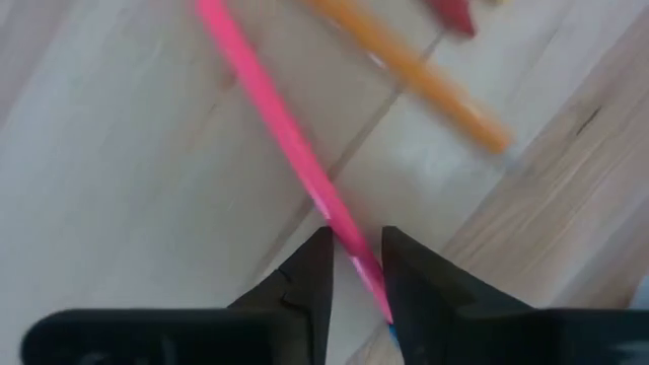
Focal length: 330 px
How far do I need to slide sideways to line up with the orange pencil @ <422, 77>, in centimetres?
1.9 centimetres right
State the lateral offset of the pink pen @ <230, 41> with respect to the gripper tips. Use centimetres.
3.9 centimetres left
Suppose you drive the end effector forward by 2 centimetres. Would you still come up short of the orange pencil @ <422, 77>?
nope
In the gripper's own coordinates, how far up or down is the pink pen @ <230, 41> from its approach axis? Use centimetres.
6.2 centimetres up
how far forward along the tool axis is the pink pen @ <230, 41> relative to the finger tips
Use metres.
0.011 metres
